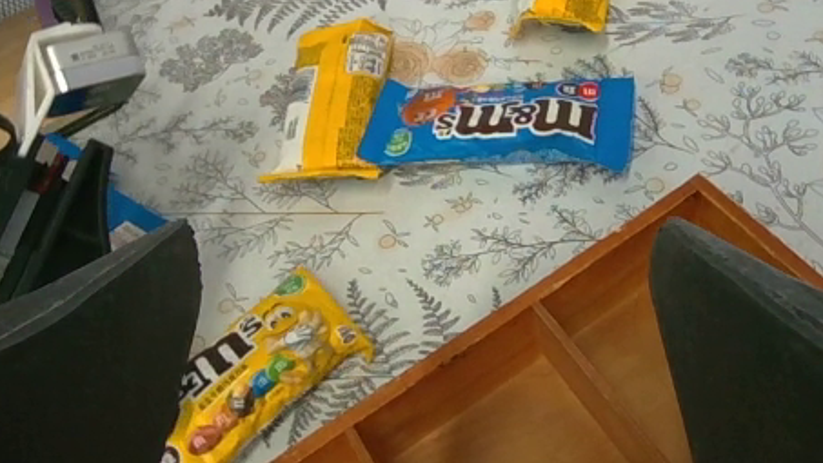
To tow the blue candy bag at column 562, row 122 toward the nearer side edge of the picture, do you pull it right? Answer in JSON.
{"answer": "yes"}

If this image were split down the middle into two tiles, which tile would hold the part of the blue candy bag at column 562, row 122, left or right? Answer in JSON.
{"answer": "right"}

